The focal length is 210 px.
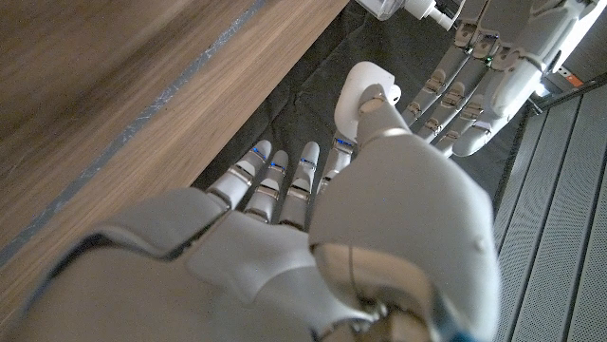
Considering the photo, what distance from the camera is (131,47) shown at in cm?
22.0

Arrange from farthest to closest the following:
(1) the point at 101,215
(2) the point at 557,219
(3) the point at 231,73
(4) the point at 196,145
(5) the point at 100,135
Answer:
(2) the point at 557,219
(4) the point at 196,145
(3) the point at 231,73
(1) the point at 101,215
(5) the point at 100,135

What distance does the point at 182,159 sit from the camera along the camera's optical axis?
1.389 feet

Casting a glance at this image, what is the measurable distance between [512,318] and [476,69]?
1.63 meters

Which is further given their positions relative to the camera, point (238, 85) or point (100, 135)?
point (238, 85)

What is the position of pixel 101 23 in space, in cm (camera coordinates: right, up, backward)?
(-18.3, 12.8, -18.8)

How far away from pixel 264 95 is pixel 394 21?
0.64 metres

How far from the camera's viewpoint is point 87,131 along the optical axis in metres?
0.23

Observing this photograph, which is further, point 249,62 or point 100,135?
point 249,62

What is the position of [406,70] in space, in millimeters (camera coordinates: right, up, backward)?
(372, 373, -792)

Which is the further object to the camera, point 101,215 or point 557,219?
point 557,219

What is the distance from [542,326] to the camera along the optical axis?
3.583 ft

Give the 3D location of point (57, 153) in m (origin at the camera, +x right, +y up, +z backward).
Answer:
(-0.260, 0.024, -0.219)

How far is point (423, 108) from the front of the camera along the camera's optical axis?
234mm

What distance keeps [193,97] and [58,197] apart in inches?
7.95

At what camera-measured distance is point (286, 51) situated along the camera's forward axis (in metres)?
0.55

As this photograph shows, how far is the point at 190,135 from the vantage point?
15.69 inches

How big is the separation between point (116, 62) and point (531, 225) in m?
2.21

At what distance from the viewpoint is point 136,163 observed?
322 millimetres

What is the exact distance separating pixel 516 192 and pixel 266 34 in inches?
88.03

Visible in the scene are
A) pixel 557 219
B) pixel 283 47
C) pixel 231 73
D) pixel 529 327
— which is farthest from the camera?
pixel 557 219

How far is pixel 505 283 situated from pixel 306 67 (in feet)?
5.59

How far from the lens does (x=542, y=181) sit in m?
1.60
